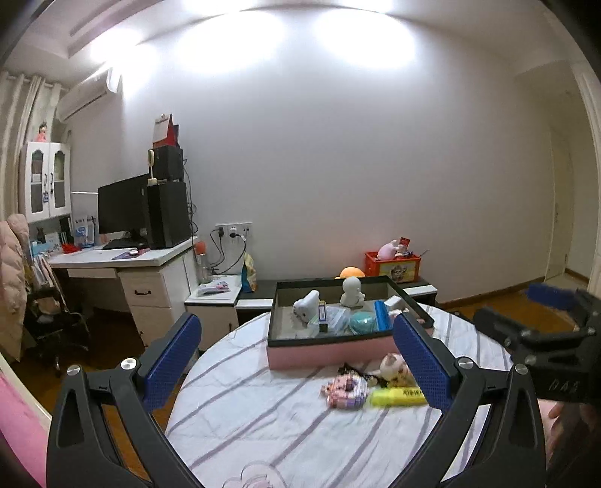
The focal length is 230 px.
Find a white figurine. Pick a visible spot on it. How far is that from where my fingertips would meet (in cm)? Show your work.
Where the fingertips would meet: at (294, 307), depth ≈ 13.1 cm
White figurine: at (351, 298), depth ≈ 50.3 cm
Ahead = object depth - fingertip depth = 50.3 - 13.1 = 37.2 cm
Right of the fingertips ≈ 12.8 cm
Down from the fingertips ≈ 8.2 cm
Straight-line distance = √(ahead² + right² + down²) = √(37.2² + 12.8² + 8.2²) = 40.2 cm
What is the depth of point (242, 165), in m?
1.374
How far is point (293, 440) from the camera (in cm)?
19.8
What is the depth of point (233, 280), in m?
1.422
